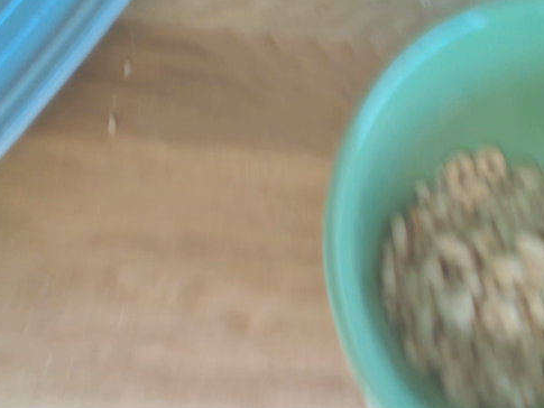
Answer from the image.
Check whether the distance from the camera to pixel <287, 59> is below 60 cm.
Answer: yes
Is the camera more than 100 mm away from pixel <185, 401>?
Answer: yes
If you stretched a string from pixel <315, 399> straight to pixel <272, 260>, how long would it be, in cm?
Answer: 5.8 cm
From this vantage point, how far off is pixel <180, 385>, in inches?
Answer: 10.6 in
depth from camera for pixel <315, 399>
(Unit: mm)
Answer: 275 mm
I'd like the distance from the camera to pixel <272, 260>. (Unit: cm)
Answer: 28.2 cm
